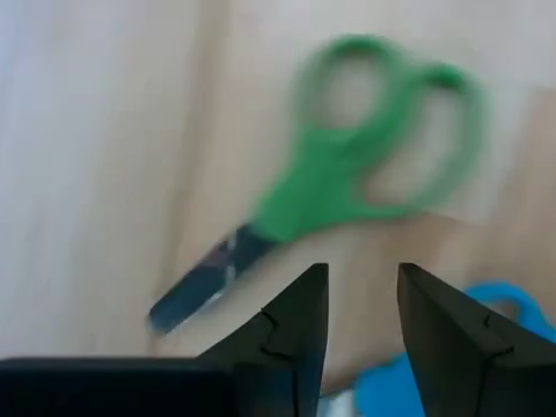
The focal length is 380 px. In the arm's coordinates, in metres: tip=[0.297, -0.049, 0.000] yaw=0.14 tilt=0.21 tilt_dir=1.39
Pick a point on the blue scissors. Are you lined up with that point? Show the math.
Blue scissors: pixel (527, 311)
Where the gripper would land: (359, 261)
Offset right in the picture: about 0.055 m
Offset up in the picture: about -0.016 m
Picture right, in the arm's axes = (cos(yaw), sin(yaw)) = (cos(0.14), sin(0.14)) = (0.990, 0.140)
Picture up, in the arm's axes = (-sin(yaw), cos(yaw)) = (-0.140, 0.990)
Move = offset right * picture right + offset up * picture up = 0.055 * (0.990, 0.140) + (-0.016) * (-0.140, 0.990) = (0.057, -0.008) m
New position = tip + move = (0.297, -0.049) + (0.057, -0.008) = (0.354, -0.057) m
Distance to move = sqrt(0.057^2 + (-0.008)^2) = 0.058 m
Lined up (within 0.02 m)? 0.058 >= 0.02, so no
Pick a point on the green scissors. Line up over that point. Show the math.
Green scissors: pixel (341, 190)
Where the gripper would land: (359, 261)
Offset right in the picture: about -0.007 m
Offset up in the picture: about 0.024 m
Picture right, in the arm's axes = (cos(yaw), sin(yaw)) = (cos(0.14), sin(0.14)) = (0.990, 0.140)
Picture up, in the arm's axes = (-sin(yaw), cos(yaw)) = (-0.140, 0.990)
Move = offset right * picture right + offset up * picture up = -0.007 * (0.990, 0.140) + 0.024 * (-0.140, 0.990) = (-0.010, 0.023) m
New position = tip + move = (0.297, -0.049) + (-0.010, 0.023) = (0.287, -0.026) m
Distance to move = sqrt((-0.010)^2 + 0.023^2) = 0.025 m
Already lined up (within 0.02 m)? 0.025 >= 0.02, so no
